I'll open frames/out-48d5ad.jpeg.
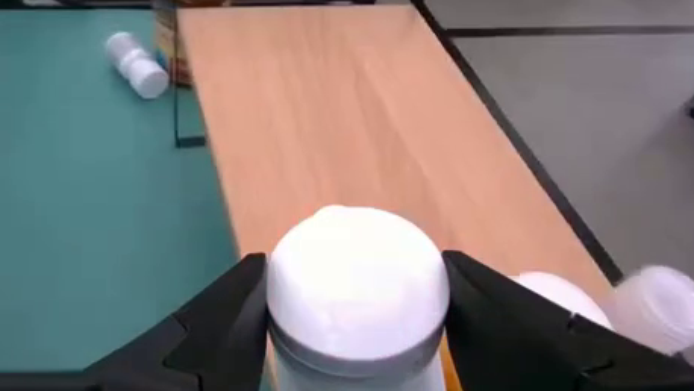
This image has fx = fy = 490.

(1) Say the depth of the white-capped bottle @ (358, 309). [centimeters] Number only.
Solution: 9.0
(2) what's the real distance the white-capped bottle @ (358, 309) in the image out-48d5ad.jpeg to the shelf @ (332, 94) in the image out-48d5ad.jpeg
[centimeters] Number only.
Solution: 24.7
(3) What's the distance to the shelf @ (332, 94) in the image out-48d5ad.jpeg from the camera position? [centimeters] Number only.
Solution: 32.1
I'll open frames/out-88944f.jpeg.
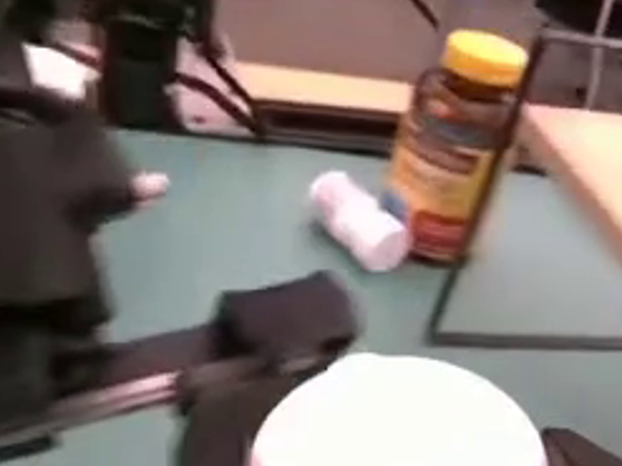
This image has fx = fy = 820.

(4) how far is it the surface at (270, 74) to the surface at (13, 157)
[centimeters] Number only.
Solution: 59.7
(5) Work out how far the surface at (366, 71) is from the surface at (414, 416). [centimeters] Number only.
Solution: 314.5
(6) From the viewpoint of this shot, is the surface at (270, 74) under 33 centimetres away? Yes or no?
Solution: no
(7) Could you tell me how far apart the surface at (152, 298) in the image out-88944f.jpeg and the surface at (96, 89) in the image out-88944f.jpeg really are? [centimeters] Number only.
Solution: 20.3
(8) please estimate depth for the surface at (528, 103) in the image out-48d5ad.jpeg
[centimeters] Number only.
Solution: 211.4
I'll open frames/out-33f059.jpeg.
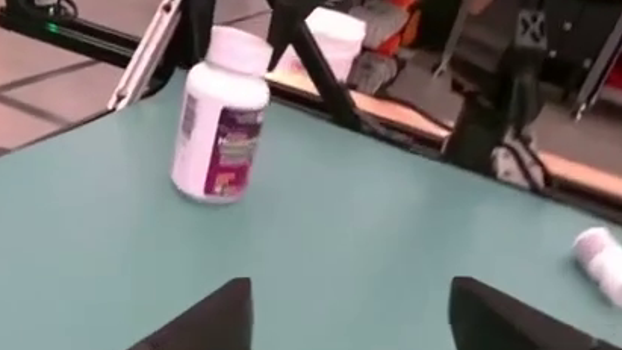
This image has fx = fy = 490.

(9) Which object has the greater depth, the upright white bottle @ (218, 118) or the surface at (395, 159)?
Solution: surface at (395, 159)
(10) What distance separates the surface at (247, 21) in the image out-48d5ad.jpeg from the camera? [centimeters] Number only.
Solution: 34.6
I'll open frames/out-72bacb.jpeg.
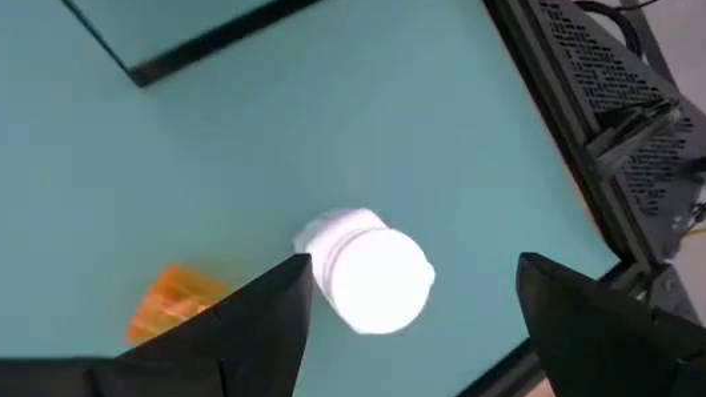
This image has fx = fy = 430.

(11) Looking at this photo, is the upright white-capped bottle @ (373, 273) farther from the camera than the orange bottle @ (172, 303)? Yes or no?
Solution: no
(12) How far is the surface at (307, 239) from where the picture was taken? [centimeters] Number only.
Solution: 21.3
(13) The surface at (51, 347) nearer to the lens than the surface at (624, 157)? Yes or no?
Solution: yes
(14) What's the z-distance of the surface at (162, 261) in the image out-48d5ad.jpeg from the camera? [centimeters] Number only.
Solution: 37.7
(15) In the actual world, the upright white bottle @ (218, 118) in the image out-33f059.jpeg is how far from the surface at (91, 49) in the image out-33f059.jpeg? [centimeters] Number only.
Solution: 37.9
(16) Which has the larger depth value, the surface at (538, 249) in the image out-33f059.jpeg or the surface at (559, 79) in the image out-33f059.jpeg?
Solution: surface at (559, 79) in the image out-33f059.jpeg
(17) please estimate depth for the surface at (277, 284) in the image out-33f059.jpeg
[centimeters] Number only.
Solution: 33.9
